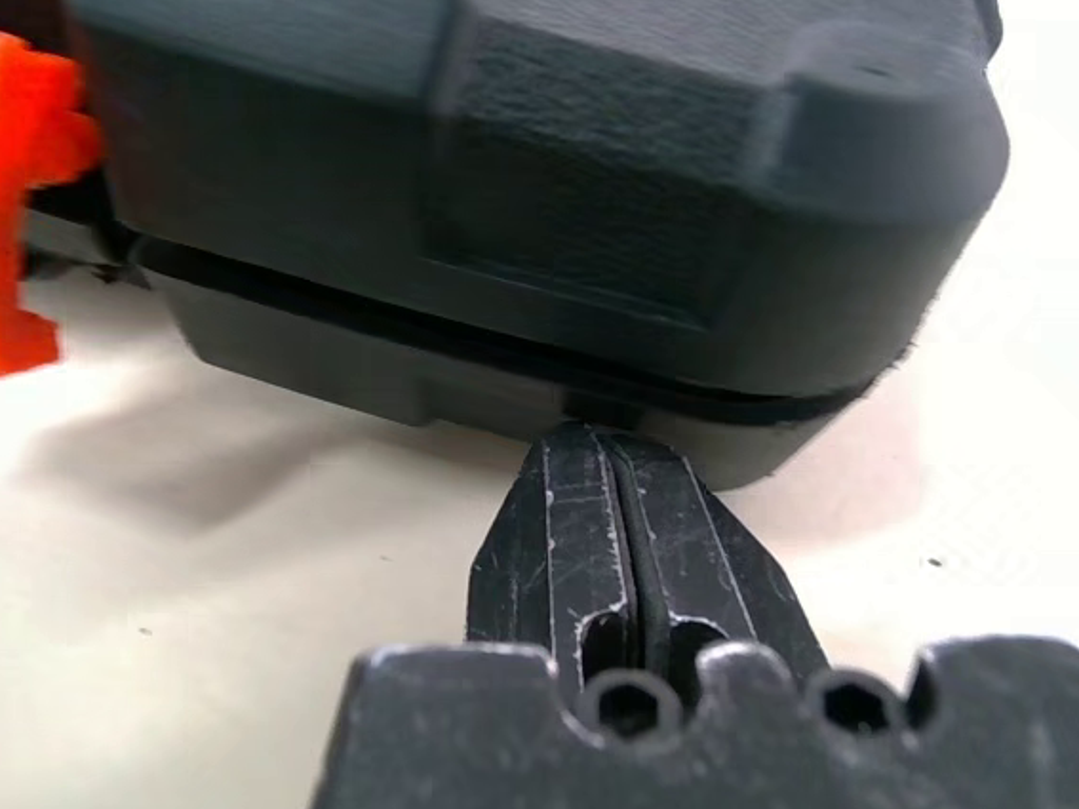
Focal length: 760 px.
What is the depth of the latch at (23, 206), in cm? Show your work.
Physical size ≈ 3.2 cm
Edges: (23, 40), (23, 372)
Apparent size = 372 - 40 = 332 px
Depth = focal length × physical size / apparent size = 760 × 3.2 / 332 = 7.3 cm
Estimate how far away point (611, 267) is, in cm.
7.0
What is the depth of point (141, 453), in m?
0.11
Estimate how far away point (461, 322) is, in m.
0.08
